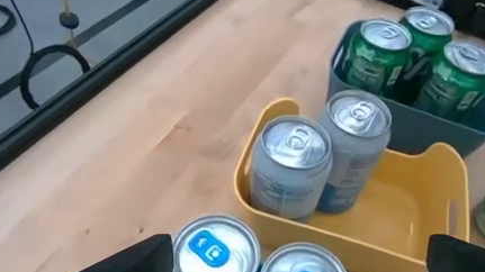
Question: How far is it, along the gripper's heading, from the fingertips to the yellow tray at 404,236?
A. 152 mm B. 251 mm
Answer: B

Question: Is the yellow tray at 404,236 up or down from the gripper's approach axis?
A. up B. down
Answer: B

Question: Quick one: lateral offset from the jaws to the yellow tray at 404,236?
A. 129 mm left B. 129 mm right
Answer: B

